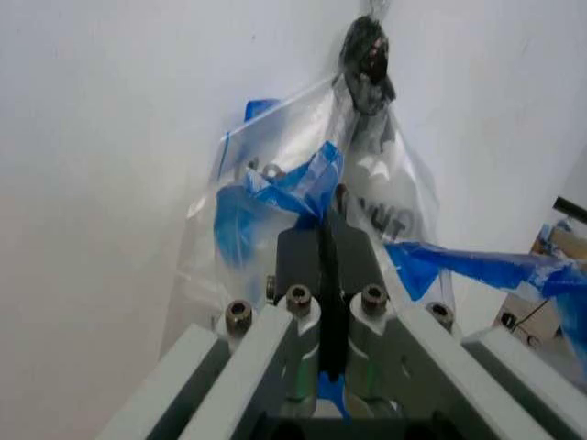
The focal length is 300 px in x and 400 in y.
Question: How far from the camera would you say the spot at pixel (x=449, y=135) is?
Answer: 45 cm.

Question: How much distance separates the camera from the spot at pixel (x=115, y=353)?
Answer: It's about 39 cm away.

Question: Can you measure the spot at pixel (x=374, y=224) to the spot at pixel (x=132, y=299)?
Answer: Somewhere around 32 cm.

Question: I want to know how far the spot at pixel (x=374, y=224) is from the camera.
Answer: That's 39 cm.

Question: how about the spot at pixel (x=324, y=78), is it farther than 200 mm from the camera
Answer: yes

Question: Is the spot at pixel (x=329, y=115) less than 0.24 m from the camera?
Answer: no

